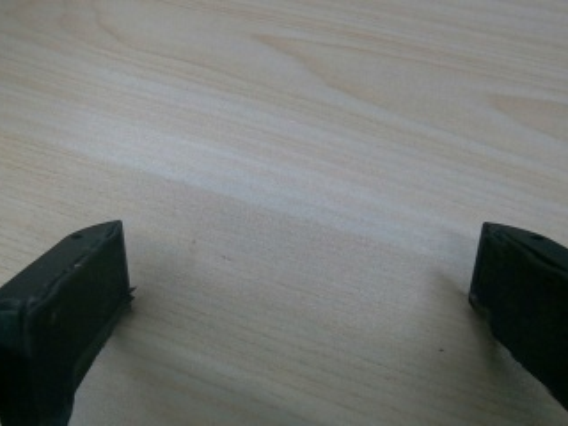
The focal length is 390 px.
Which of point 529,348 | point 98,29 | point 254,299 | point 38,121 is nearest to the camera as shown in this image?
point 529,348

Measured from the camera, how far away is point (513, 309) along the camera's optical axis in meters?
0.077

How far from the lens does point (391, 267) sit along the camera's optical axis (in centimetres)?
10.5

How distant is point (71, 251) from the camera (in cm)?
6.6

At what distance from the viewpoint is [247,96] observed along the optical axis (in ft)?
0.432

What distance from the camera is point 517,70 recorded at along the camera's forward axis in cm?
14.1

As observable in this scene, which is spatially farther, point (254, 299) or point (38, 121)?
point (38, 121)

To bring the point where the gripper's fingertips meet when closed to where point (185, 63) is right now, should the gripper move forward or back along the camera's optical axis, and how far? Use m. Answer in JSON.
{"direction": "forward", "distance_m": 0.026}

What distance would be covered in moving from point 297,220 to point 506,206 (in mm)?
61

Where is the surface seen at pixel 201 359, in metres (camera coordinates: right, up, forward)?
(-0.020, -0.035, 0.092)

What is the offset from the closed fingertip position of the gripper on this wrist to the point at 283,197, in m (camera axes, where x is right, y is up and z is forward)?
(-0.004, 0.011, 0.001)

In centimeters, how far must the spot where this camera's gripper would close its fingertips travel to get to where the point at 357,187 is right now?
2.3

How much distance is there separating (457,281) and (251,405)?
6.1 cm

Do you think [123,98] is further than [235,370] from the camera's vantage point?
Yes

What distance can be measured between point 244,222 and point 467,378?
0.068 m

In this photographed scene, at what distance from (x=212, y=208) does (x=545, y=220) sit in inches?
3.75

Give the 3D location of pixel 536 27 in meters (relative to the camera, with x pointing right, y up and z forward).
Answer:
(0.097, 0.072, 0.153)

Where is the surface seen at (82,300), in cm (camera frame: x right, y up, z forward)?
(-3.4, -1.5, 6.3)

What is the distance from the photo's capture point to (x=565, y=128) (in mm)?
129

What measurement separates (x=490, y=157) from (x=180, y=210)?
0.317 feet

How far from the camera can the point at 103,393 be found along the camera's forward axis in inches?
3.30

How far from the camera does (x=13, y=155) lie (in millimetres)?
118

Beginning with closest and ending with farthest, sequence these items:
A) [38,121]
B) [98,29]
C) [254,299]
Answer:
[254,299]
[38,121]
[98,29]

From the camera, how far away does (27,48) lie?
140 mm

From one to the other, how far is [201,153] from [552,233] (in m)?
0.104

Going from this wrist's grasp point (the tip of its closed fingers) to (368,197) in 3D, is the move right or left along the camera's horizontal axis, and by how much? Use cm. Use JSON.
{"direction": "right", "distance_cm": 2.1}

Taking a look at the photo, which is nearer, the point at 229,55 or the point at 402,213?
the point at 402,213
